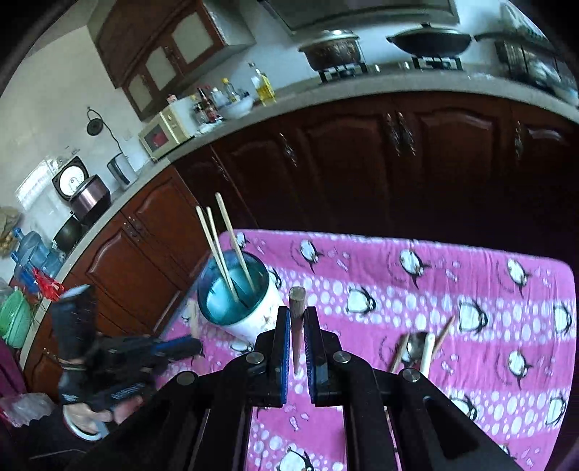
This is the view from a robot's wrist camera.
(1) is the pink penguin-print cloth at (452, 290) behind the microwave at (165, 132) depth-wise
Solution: Nope
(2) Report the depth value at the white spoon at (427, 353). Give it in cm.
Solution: 24.0 cm
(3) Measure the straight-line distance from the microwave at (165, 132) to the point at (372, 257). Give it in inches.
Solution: 59.3 in
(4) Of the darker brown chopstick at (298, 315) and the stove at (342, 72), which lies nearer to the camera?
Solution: The darker brown chopstick
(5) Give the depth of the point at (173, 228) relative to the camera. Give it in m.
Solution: 1.198 m
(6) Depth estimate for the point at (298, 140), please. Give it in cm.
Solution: 74.3 cm
